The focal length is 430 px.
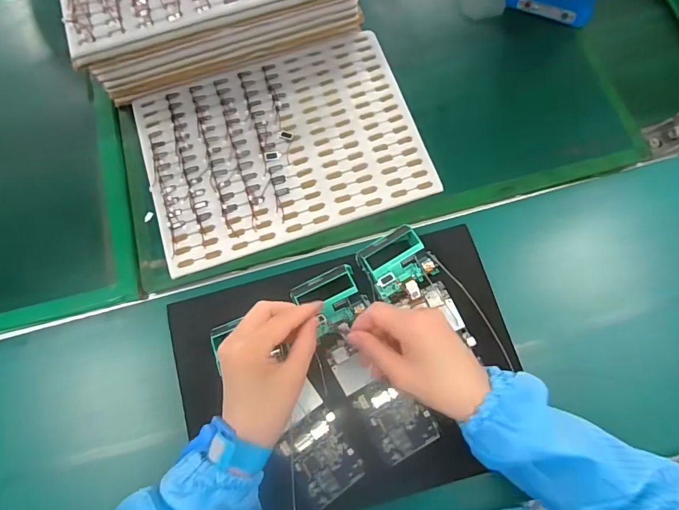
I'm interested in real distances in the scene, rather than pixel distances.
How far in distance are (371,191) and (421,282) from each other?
0.119 metres

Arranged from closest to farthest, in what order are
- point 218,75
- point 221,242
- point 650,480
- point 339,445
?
1. point 650,480
2. point 339,445
3. point 221,242
4. point 218,75

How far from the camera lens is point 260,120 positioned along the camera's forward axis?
0.520 m

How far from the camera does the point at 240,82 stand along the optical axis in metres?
0.537

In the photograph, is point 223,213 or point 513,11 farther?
point 513,11

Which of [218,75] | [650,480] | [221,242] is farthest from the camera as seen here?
[218,75]

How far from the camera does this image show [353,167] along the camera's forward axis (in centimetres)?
50.1

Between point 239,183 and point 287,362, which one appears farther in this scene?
point 239,183

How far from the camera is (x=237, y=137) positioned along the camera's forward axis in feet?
1.695

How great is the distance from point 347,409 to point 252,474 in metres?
0.122

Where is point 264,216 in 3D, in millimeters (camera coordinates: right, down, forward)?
(-84, -43, 486)

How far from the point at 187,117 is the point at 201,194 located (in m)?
0.106

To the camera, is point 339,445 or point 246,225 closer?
point 339,445

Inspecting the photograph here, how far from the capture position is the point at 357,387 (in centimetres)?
44.2

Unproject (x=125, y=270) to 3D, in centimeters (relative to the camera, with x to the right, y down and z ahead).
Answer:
(-24.0, 1.8, 48.3)

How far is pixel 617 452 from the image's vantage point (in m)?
0.326

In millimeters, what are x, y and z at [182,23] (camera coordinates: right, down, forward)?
(-167, -245, 457)

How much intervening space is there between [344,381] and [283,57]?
15.86 inches

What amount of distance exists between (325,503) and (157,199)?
0.369 m

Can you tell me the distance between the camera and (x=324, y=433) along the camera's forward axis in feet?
1.416

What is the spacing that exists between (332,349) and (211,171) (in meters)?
0.248

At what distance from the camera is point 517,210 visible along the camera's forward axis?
0.681 metres

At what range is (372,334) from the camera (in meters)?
0.384
